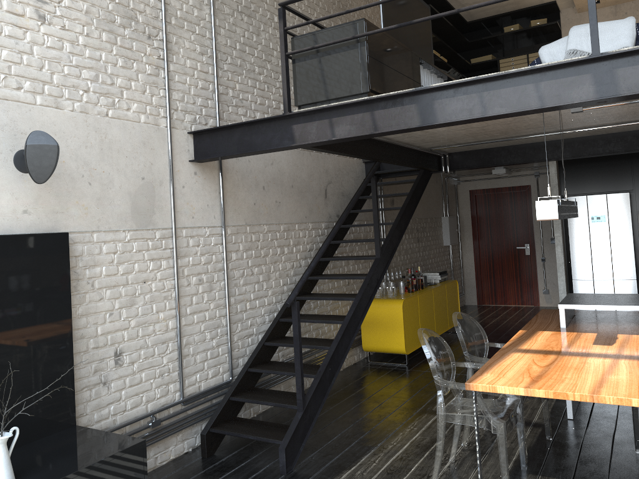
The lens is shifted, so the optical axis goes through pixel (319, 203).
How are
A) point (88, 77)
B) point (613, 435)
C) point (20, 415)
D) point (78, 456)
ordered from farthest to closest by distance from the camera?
point (613, 435)
point (88, 77)
point (20, 415)
point (78, 456)

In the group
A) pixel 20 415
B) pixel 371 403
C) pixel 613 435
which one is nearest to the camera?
pixel 20 415

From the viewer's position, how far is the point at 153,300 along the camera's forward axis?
406 centimetres

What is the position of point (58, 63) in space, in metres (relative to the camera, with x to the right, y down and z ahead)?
(-1.67, -0.90, 3.54)

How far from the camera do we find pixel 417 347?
6701 millimetres

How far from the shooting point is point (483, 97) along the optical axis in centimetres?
333

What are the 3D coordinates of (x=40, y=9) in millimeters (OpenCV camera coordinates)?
(-1744, -1212, 3449)

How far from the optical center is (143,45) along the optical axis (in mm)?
4160

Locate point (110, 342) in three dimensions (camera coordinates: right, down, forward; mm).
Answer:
(-1402, 935, 3709)

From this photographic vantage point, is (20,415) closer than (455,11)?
Yes

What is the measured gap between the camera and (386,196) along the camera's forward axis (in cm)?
639

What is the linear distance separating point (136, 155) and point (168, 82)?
0.69m

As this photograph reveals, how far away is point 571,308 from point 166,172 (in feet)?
11.1

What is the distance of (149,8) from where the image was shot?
423 centimetres

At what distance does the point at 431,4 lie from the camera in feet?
30.2

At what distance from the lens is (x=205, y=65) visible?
4.75 metres

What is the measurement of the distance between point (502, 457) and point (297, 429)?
1.43 m

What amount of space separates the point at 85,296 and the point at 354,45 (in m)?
2.45

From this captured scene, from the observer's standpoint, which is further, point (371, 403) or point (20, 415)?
point (371, 403)

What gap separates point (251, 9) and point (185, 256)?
2552 millimetres

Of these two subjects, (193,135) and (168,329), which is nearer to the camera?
(168,329)

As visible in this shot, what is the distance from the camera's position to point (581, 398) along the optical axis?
2825 mm

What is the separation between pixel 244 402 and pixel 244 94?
2737mm
